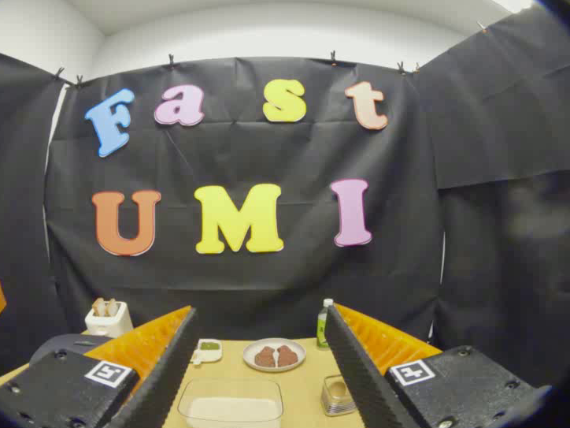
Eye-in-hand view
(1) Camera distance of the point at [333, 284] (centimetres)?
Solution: 101.7 cm.
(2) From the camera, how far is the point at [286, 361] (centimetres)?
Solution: 66.3 cm.
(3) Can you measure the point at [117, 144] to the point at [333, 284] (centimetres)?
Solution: 117.6 cm.
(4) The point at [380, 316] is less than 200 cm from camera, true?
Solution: Yes.
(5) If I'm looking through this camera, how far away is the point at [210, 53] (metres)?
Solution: 1.121 m.
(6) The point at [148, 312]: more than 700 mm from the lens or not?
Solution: Yes.
